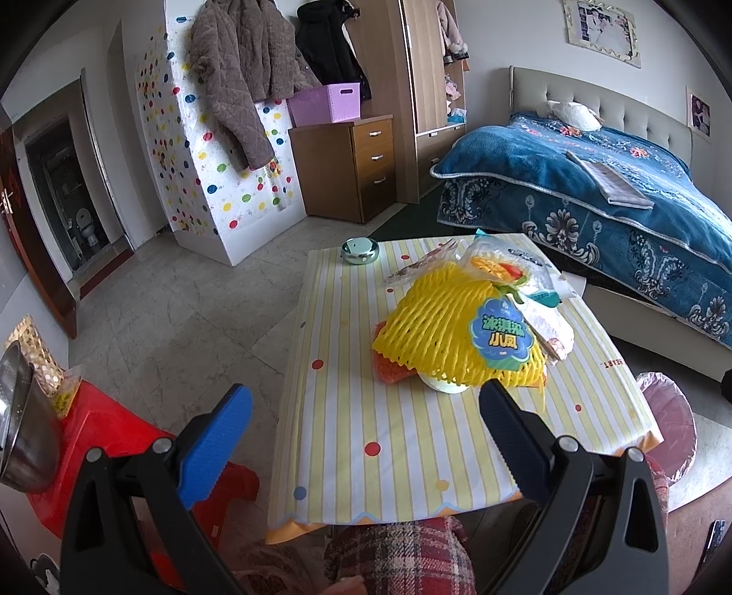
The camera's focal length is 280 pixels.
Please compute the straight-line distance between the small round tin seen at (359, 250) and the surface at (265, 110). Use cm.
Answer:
129.2 centimeters
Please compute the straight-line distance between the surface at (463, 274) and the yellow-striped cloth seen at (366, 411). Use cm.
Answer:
17.1 centimeters
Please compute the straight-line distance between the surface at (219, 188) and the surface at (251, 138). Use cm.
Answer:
30.0 centimeters
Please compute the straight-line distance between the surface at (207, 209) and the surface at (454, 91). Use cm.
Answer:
202.8 centimeters
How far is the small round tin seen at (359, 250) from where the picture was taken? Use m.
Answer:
0.484 meters
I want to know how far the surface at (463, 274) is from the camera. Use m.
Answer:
0.257 meters
